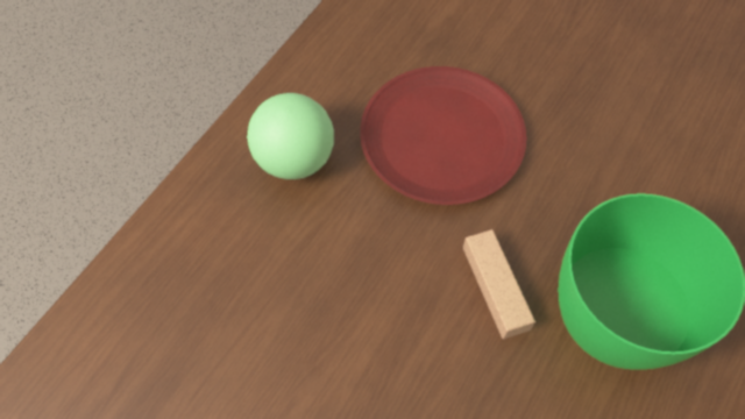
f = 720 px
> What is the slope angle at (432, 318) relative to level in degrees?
0
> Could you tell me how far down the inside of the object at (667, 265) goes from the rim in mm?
66
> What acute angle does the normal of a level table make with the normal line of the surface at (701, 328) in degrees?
78
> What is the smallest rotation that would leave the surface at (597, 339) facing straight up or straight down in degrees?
86
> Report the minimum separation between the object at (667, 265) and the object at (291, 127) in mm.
191
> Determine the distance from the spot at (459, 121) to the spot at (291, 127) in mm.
154
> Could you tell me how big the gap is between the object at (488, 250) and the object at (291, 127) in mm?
123
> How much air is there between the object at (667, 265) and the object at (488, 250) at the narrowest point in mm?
20
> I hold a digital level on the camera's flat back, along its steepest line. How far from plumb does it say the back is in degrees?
62
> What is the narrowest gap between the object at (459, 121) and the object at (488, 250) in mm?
31
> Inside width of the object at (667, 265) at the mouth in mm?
110
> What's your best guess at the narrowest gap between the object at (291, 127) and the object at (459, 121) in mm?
27
